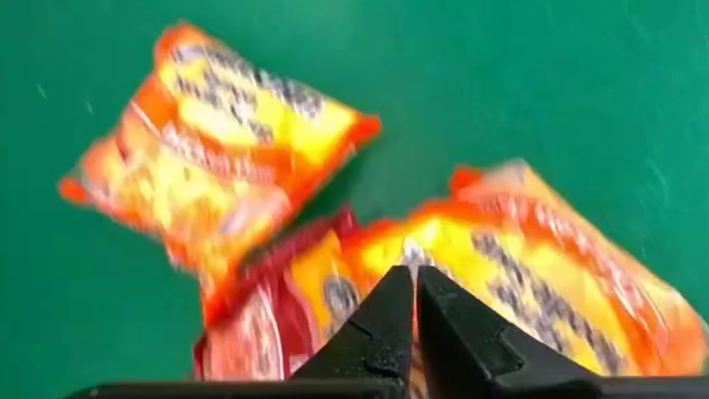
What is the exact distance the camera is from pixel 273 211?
0.200 metres

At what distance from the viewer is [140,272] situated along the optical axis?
0.865ft

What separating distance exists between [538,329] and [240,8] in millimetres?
242

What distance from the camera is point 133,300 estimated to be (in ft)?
0.859

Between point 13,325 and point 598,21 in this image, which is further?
point 13,325

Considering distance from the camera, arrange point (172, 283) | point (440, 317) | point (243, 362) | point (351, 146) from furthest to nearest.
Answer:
point (172, 283), point (351, 146), point (243, 362), point (440, 317)

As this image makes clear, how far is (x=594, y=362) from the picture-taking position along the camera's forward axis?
136 mm

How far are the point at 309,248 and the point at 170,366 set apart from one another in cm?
11.7

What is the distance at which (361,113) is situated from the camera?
0.243 meters

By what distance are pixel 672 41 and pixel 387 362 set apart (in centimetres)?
22.7

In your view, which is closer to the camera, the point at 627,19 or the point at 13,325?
the point at 627,19

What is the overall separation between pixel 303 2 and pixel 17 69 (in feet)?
0.678

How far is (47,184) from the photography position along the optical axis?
0.964ft

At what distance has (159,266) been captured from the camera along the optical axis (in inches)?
10.26

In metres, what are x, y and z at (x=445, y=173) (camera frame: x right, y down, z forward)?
(0.046, -0.013, 0.225)

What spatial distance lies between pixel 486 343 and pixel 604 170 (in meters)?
0.173

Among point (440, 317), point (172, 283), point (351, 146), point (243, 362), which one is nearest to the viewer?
point (440, 317)

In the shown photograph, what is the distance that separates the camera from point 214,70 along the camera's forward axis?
22.8cm

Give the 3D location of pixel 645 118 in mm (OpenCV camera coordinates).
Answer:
(137, -38, 204)

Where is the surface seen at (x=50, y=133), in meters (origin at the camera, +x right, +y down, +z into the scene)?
(-0.195, -0.042, 0.300)

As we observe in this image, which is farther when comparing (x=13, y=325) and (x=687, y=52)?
(x=13, y=325)

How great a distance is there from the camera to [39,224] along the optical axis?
290 mm

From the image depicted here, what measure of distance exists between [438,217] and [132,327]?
0.636 ft
